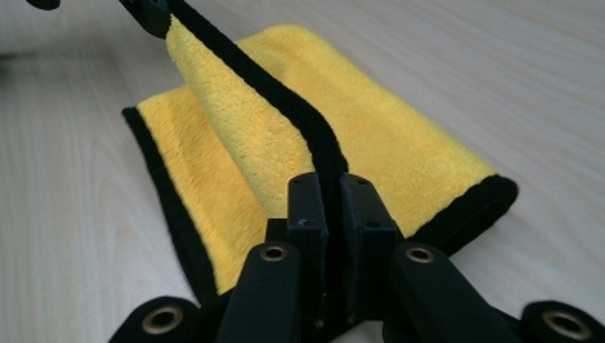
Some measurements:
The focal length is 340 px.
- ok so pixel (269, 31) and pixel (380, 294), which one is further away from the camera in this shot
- Pixel (269, 31)
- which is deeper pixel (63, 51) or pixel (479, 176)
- Pixel (63, 51)
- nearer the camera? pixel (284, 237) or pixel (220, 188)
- Pixel (284, 237)
